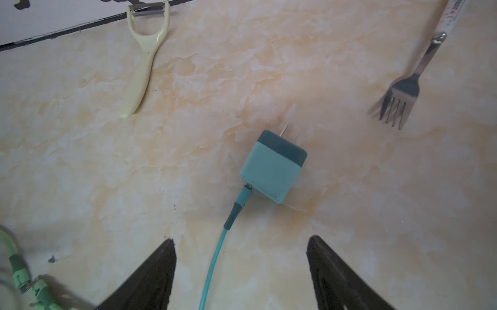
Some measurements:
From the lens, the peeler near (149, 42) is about twenty-two centimetres away.
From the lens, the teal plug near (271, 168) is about fourteen centimetres away.
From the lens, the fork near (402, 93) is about sixteen centimetres away.
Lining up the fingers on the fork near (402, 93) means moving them fifteen centimetres to the right and six centimetres up.
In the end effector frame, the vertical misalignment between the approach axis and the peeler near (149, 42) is ten centimetres up.
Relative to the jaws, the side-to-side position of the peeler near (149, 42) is eleven centimetres to the left.
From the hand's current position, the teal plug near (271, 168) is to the right.
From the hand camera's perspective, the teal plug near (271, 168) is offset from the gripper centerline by one centimetre up.
